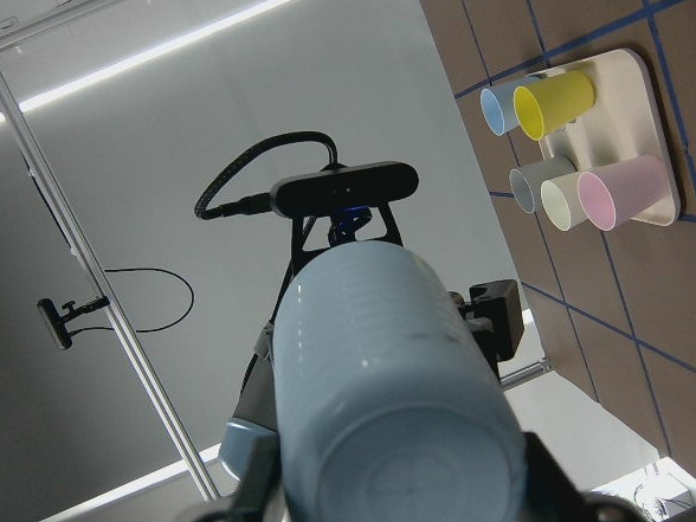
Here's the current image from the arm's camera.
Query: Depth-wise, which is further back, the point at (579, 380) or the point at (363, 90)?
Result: the point at (363, 90)
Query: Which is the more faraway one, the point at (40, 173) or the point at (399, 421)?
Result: the point at (40, 173)
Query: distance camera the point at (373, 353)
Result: approx. 14 cm
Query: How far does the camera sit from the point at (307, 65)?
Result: approx. 225 cm
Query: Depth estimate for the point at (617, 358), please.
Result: approx. 101 cm
